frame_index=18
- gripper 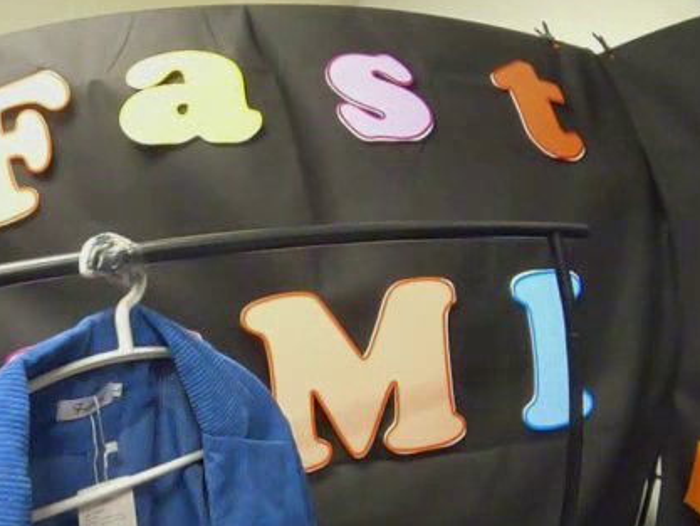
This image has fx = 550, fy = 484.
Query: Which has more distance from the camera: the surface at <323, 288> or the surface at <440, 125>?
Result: surface at <440, 125>
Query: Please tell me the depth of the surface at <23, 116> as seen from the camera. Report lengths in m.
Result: 0.807
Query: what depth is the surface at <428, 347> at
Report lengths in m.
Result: 0.859
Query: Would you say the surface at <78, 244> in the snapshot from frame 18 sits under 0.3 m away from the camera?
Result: no
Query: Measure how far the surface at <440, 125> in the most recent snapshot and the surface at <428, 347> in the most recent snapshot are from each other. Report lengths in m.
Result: 0.455
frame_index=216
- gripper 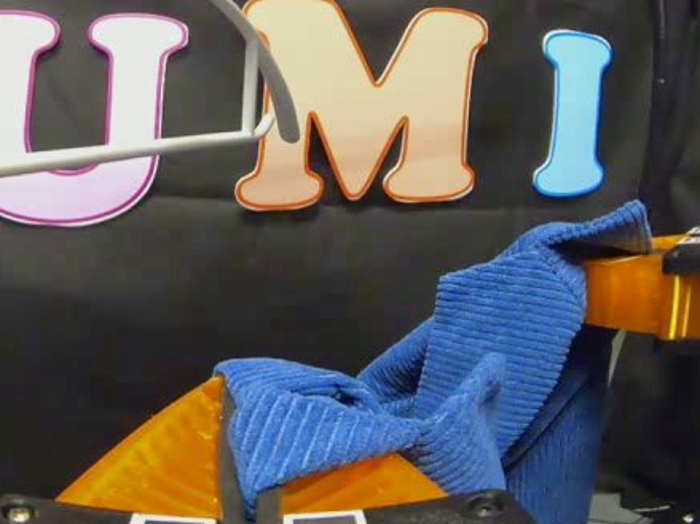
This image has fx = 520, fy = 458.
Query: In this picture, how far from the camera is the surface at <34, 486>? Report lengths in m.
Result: 0.638
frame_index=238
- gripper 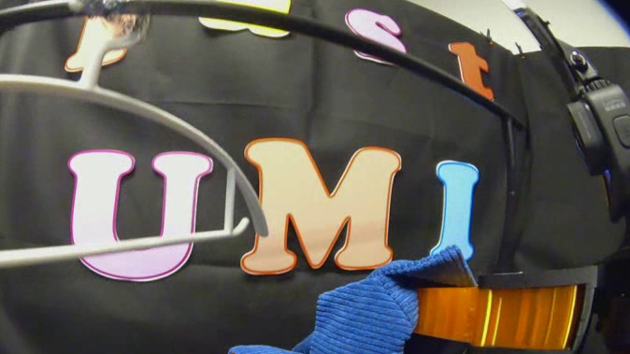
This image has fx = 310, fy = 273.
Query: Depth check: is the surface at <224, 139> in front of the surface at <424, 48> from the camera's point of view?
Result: yes
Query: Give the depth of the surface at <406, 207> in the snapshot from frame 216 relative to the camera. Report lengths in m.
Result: 0.698
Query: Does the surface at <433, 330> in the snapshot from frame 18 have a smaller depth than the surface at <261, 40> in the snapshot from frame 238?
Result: no
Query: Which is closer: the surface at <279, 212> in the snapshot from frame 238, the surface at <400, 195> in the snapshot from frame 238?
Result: surface at <279, 212> in the snapshot from frame 238
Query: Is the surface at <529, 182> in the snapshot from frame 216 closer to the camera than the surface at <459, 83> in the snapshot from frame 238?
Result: no
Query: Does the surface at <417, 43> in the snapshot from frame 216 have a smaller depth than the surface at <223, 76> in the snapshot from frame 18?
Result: yes
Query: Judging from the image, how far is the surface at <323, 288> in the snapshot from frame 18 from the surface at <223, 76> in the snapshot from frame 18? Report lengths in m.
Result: 0.442
